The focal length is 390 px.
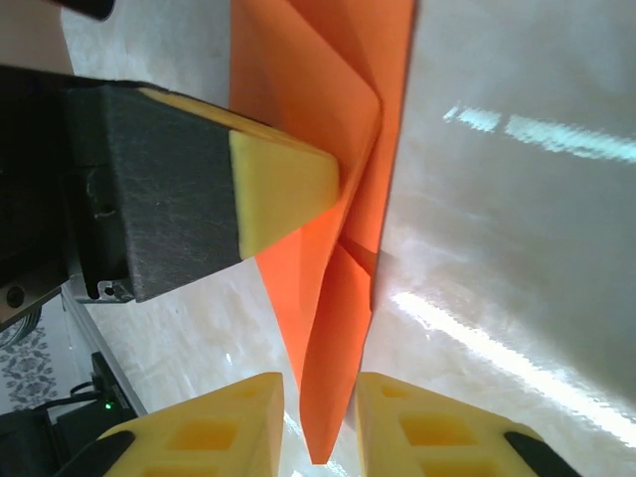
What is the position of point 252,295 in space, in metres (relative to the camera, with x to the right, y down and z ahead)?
(-0.033, 0.026, 0.196)

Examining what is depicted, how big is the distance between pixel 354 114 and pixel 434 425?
0.299 feet

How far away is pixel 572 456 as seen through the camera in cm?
9.6

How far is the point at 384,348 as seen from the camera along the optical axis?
0.14 metres

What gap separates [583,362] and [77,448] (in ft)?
1.61

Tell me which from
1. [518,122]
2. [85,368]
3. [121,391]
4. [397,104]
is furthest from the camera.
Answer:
[85,368]

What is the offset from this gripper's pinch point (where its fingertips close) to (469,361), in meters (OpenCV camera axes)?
(0.043, -0.001, 0.019)

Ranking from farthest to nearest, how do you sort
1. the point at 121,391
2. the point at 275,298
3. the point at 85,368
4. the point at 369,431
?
the point at 85,368 → the point at 121,391 → the point at 275,298 → the point at 369,431

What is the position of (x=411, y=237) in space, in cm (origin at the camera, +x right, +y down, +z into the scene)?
(2.8, -0.2, 11.9)

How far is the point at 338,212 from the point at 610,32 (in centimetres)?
8.2

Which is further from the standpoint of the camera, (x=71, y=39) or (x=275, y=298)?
(x=71, y=39)

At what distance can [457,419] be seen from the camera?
0.222ft

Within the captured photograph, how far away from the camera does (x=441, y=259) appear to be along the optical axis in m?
0.11

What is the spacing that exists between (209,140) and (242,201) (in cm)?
1.6

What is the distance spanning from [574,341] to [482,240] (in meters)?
0.03

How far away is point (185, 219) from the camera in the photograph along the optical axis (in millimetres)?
92

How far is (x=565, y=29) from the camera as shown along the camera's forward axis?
80 millimetres

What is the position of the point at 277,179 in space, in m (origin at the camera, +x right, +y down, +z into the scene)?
(-0.011, -0.017, 0.103)

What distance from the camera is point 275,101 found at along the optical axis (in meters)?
0.15

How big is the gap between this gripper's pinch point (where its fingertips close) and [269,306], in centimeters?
9.6

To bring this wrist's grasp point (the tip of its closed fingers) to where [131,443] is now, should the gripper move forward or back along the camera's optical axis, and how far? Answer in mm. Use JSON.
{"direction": "back", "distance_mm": 32}

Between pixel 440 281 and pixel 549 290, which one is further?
pixel 440 281

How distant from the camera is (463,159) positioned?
102mm

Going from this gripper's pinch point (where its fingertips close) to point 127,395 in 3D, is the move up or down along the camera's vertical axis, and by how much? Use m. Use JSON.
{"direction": "down", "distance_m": 0.140}

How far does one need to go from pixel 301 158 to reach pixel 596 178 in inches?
2.76

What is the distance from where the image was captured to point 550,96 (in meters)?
0.09

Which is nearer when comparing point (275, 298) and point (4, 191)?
point (4, 191)
